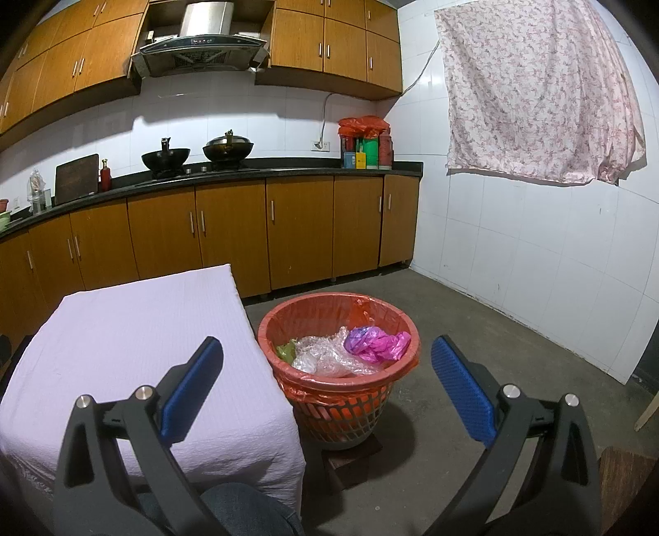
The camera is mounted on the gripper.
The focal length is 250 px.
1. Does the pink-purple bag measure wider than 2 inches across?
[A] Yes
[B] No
[A] Yes
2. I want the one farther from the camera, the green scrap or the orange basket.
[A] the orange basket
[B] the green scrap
[B] the green scrap
